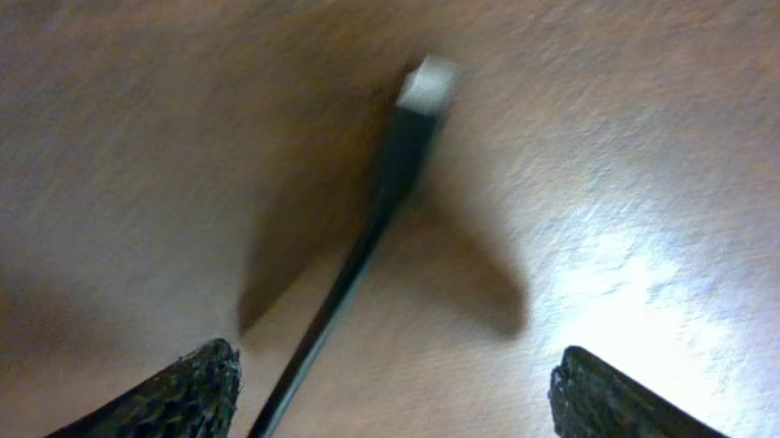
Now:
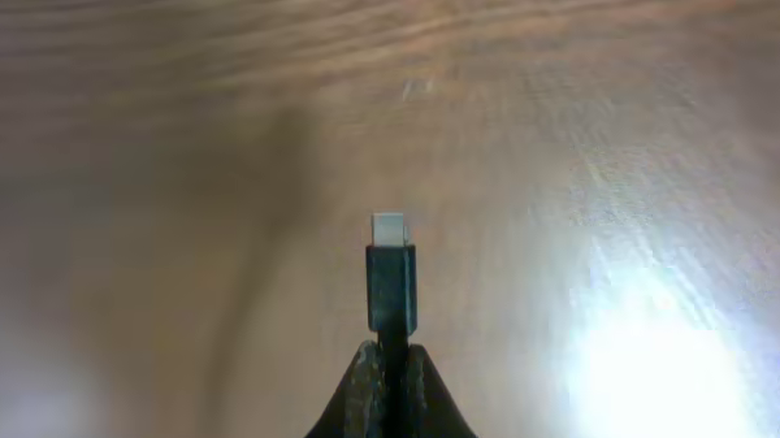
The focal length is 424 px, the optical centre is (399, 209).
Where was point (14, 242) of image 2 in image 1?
out of view
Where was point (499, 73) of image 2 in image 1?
out of view
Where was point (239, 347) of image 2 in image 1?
[128, 350]
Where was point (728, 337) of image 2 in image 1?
[760, 291]
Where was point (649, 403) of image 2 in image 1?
[663, 378]
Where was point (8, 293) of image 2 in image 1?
out of view
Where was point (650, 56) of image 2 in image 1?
out of view
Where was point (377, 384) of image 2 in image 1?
on the gripper
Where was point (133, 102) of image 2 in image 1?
out of view
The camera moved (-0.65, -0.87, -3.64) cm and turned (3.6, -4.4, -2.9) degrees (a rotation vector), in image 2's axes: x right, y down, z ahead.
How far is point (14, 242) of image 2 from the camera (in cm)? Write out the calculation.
Match in image 1: out of view, so can't triangulate
Estimated depth ≈ 13.2 cm
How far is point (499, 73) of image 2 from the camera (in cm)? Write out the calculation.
Match in image 1: out of view, so can't triangulate
Estimated depth ≈ 11.6 cm
